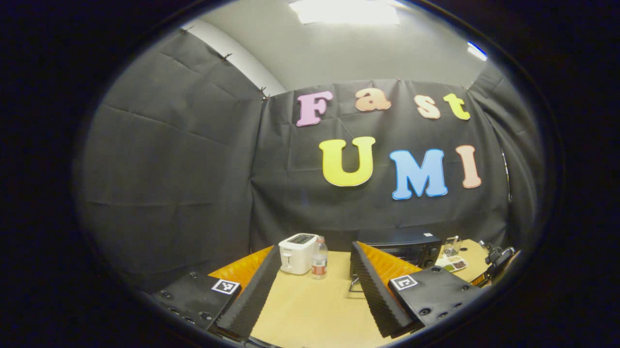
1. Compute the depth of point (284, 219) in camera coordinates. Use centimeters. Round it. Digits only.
97
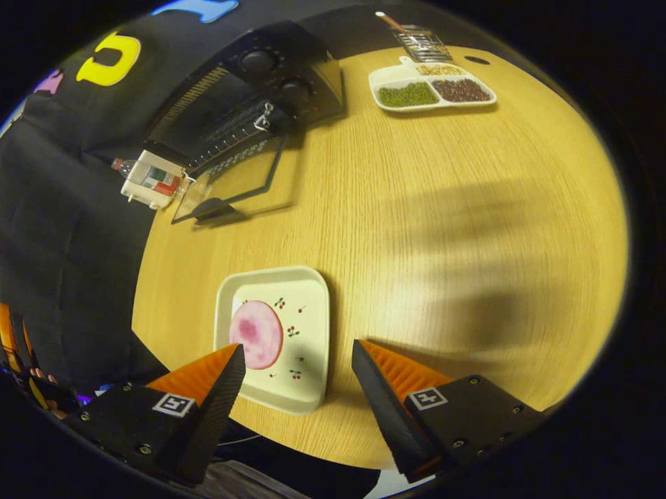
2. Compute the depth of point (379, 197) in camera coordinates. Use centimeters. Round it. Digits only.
20
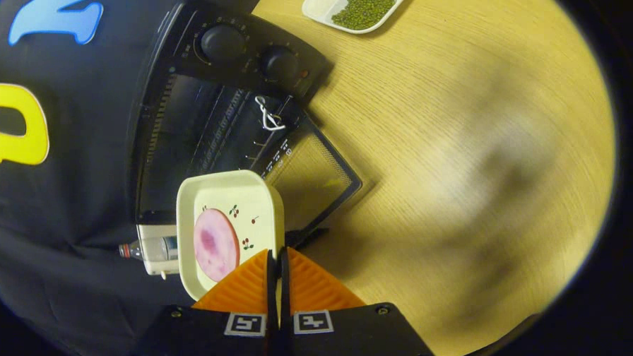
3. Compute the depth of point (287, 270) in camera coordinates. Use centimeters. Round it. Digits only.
12
